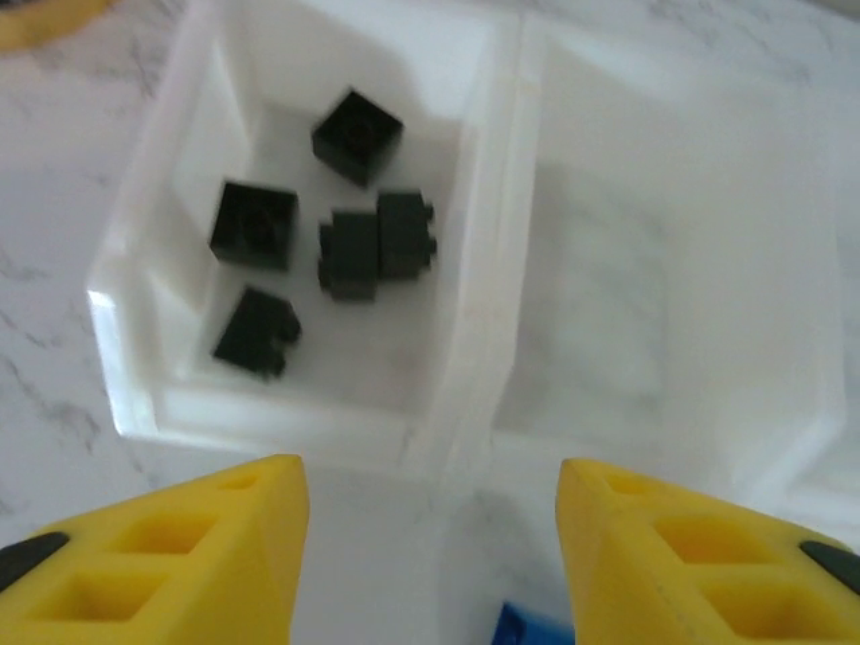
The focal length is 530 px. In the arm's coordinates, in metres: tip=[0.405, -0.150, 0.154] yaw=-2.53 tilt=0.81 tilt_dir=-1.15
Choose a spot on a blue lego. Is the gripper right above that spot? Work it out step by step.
Blue lego: at (532, 625)
Going straight down, the gripper lands at: (378, 474)
Offset right in the image ≈ 0.061 m
Offset up in the image ≈ -0.055 m
Image right, in the arm's axes = (cos(yaw), sin(yaw)) = (cos(-2.53), sin(-2.53)) = (-0.819, -0.574)
Image up, in the arm's axes = (-sin(yaw), cos(yaw)) = (0.574, -0.819)
Move = offset right × image right + offset up × image up = 0.061 × (-0.819, -0.574) + (-0.055) × (0.574, -0.819) = (-0.082, 0.010) m
New position = tip + move = (0.405, -0.150) + (-0.082, 0.010) = (0.323, -0.140) m
Distance to move = √((-0.082)² + 0.010²) = 0.083 m
Lined up (within 0.02 m)? 0.083 ≥ 0.02, so no
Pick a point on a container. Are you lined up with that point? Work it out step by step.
Container: at (625, 305)
Going straight down, the gripper lands at: (378, 474)
Offset right in the image ≈ 0.125 m
Offset up in the image ≈ 0.082 m
Image right, in the arm's axes = (cos(yaw), sin(yaw)) = (cos(-2.53), sin(-2.53)) = (-0.819, -0.574)
Image up, in the arm's axes = (-sin(yaw), cos(yaw)) = (0.574, -0.819)
Move = offset right × image right + offset up × image up = 0.125 × (-0.819, -0.574) + 0.082 × (0.574, -0.819) = (-0.055, -0.139) m
New position = tip + move = (0.405, -0.150) + (-0.055, -0.139) = (0.350, -0.289) m
Distance to move = √((-0.055)² + (-0.139)²) = 0.149 m
Lined up (within 0.02 m)? 0.149 ≥ 0.02, so no
